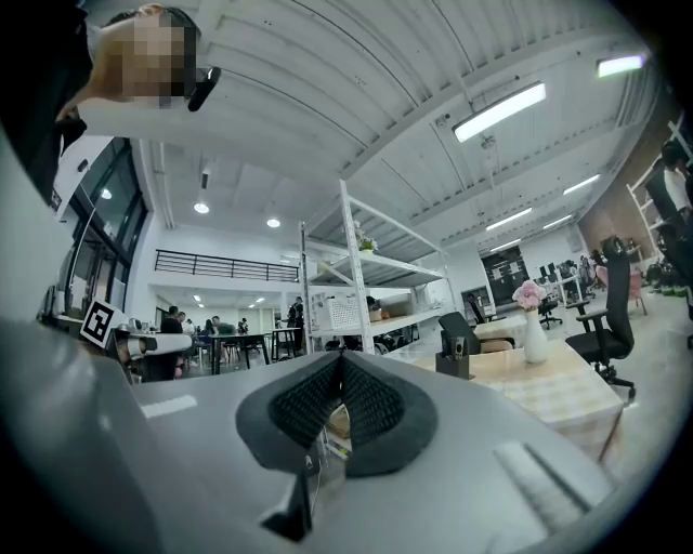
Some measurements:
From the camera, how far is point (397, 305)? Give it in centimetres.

Approximately 176cm

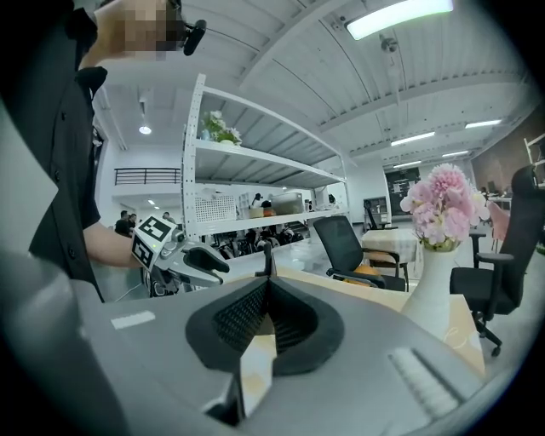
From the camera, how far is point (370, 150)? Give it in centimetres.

Approximately 317cm

